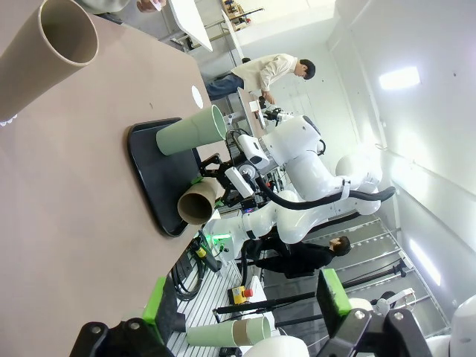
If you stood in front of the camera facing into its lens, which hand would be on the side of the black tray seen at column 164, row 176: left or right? right
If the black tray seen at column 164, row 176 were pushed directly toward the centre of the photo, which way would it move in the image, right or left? right
